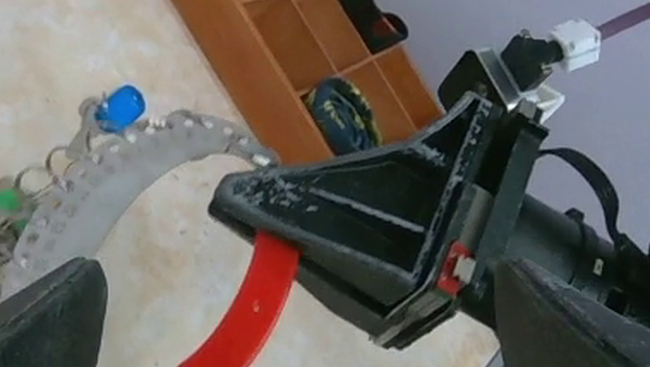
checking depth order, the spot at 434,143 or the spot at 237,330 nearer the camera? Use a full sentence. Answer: Comparing the spot at 434,143 with the spot at 237,330, the nearer to the camera is the spot at 237,330.
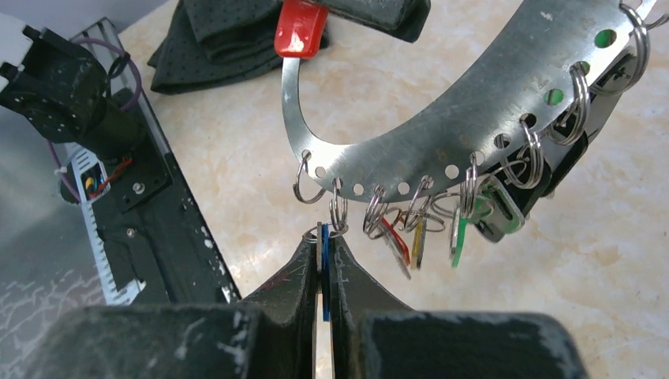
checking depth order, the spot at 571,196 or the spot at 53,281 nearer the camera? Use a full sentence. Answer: Comparing the spot at 571,196 with the spot at 53,281, the nearer to the camera is the spot at 571,196.
